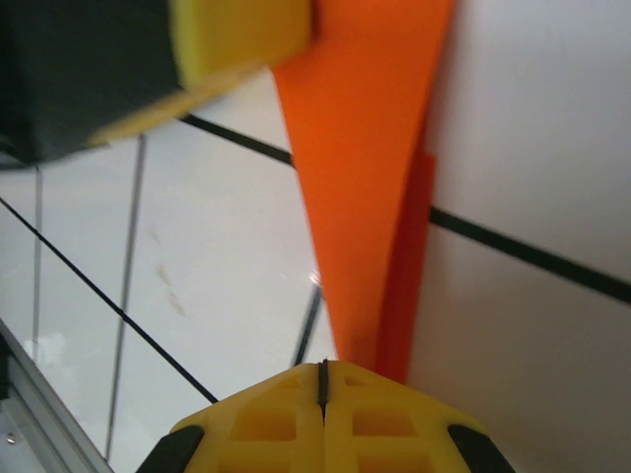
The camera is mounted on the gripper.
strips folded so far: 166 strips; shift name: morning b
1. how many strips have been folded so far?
166 strips have been folded so far.
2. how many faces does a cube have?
six faces
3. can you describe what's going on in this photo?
a pair of yellow gripper jaws at the bottom is close to a folded orange strip that narrows towards them. behind it is a shiny white surface crossed by dark lines, with a blurry yellow and dark object at the top left. there's also a metallic edge in the bottom left corner.
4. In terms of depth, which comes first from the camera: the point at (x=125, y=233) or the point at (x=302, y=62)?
The point at (x=302, y=62).
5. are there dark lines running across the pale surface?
yes, several dark lines cross it.
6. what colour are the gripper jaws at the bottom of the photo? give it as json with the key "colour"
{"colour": "yellow"}
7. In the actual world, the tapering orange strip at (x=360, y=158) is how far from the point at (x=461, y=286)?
39 millimeters.
